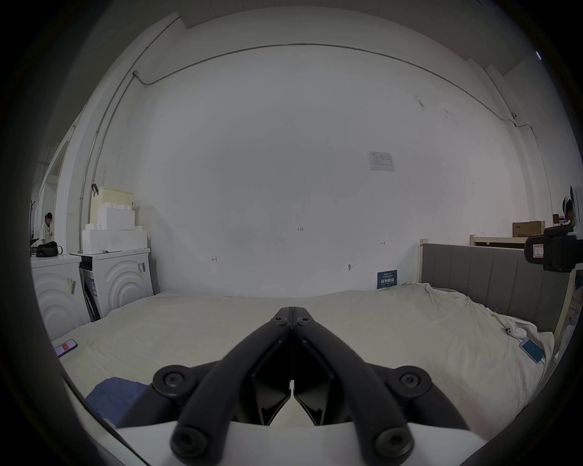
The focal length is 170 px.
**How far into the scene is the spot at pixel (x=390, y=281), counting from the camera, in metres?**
1.157 metres

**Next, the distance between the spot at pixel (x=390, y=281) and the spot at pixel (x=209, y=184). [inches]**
62.6 inches

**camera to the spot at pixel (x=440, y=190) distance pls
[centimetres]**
115.5 centimetres

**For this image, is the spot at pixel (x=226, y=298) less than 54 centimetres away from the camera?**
no

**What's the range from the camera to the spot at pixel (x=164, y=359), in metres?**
0.378 metres

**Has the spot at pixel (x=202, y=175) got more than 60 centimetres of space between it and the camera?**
yes

